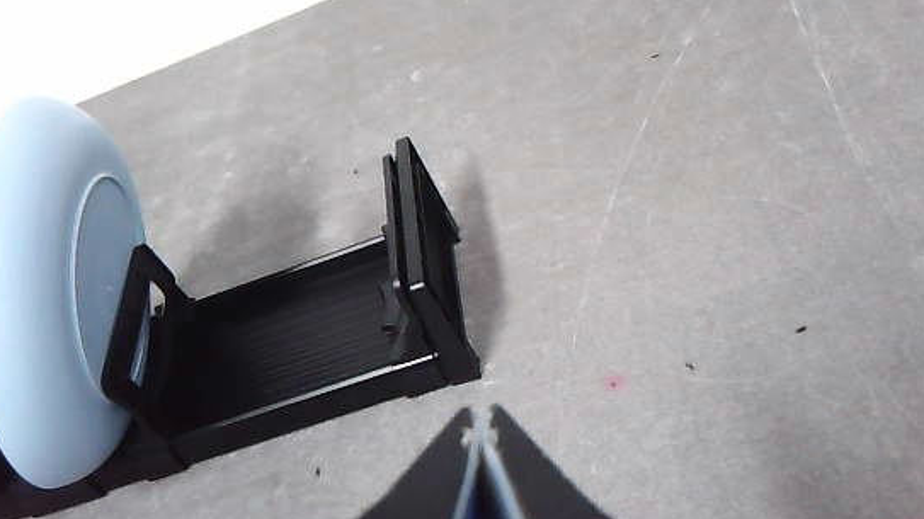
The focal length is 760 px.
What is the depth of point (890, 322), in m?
0.344
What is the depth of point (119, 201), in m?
0.419
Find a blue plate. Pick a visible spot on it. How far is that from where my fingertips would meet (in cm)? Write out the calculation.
Where the fingertips would meet: at (480, 426), depth ≈ 13.4 cm
Blue plate: at (45, 291), depth ≈ 32.7 cm
Ahead = object depth − fingertip depth = 32.7 − 13.4 = 19.3 cm
Right of the fingertips ≈ -18.5 cm
Down from the fingertips ≈ -2.0 cm
Distance = √(ahead² + right² + down²) = √(19.3² + (-18.5)² + (-2.0)²) = 26.8 cm
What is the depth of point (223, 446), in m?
0.422
